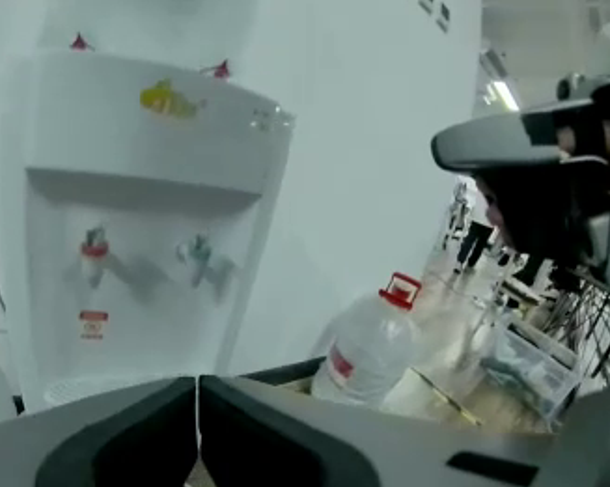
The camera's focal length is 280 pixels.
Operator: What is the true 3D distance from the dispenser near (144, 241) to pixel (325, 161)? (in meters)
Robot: roughly 0.554m
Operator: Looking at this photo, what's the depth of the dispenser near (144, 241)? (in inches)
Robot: 10.4in or so.
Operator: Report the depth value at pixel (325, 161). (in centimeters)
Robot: Roughly 72.9cm.
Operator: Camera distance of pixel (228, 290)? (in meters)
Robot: About 0.351m from the camera.
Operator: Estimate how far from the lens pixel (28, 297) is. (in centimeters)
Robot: About 18.4cm.
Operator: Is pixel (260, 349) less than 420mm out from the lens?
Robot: no
